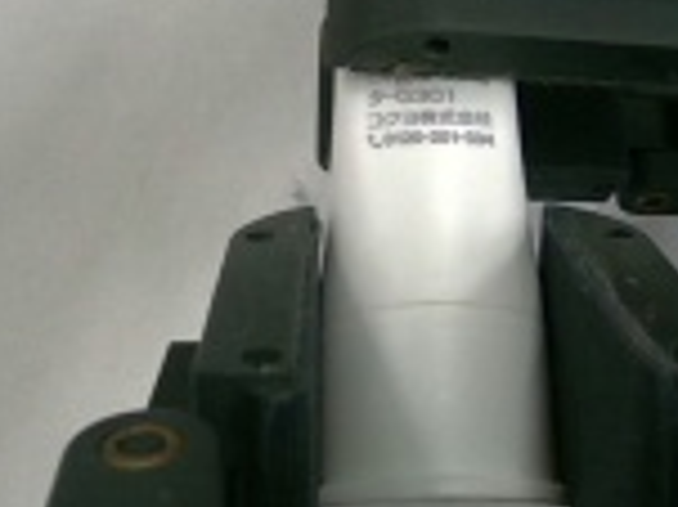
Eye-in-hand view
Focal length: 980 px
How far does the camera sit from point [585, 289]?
The distance between the camera and point [585, 289] comes out to 81 mm.
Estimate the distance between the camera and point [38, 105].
Seen from the camera, point [38, 105] lies at a depth of 181 mm.
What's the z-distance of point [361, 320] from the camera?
Point [361, 320] lies at roughly 87 mm from the camera.
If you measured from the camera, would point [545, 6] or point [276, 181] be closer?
Comparing point [545, 6] and point [276, 181], the smaller distance from the camera belongs to point [545, 6].
